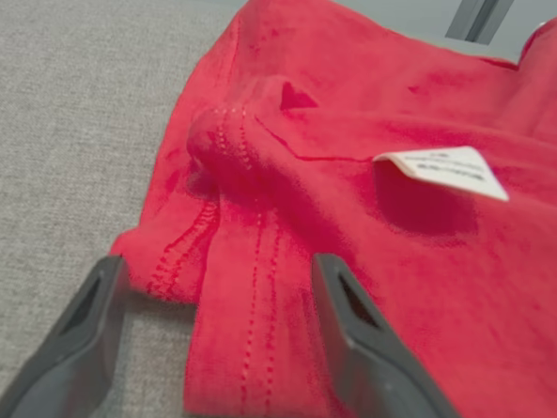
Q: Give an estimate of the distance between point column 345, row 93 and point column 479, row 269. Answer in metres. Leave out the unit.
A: 0.093
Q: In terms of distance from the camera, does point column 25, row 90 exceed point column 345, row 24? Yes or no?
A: No.
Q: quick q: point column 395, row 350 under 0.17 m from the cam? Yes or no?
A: Yes.
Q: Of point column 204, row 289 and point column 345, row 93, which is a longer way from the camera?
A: point column 345, row 93
